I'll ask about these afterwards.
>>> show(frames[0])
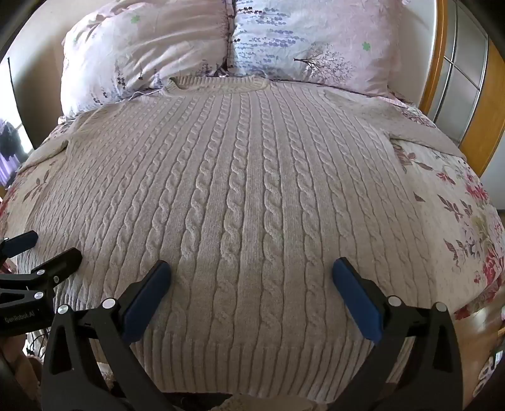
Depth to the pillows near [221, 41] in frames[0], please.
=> Roughly 12.6 inches.
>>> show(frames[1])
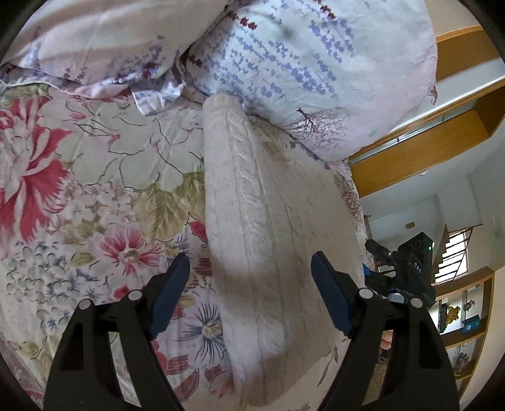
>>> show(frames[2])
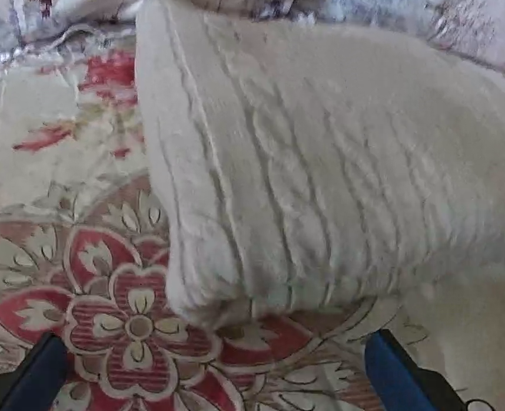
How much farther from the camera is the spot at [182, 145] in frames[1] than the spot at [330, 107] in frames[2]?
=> 1.0 inches.
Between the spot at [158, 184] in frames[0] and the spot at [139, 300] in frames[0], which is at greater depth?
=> The spot at [158, 184] in frames[0].
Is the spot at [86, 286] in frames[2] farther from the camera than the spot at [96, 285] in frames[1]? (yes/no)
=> Yes.
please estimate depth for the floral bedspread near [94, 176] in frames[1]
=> Roughly 3.7 inches.
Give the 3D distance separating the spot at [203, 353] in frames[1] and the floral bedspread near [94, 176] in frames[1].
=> Roughly 5.5 inches.
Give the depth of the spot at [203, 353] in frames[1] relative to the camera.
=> Roughly 4.1 inches.
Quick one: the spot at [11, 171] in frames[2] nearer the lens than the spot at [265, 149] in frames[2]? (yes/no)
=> No.
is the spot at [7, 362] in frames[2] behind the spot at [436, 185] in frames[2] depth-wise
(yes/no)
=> No.
